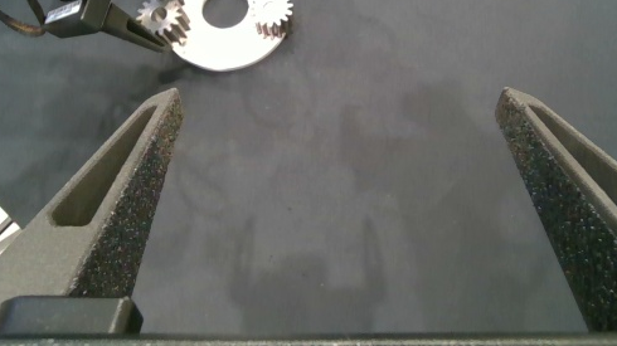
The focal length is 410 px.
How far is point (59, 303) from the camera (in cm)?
6.3
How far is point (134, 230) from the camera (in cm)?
8.9
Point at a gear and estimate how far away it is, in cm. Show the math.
Position in the image: (163, 18)
Edges: (147, 2), (185, 33)
Size in the image = sqrt((185 - 147)**2 + (33 - 2)**2) = 49 px
Real size ~ 4.4 cm
Distance = focal length * real size / size in the image = 410 * 4.4 / 49 = 36.8 cm
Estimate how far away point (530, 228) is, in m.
0.36
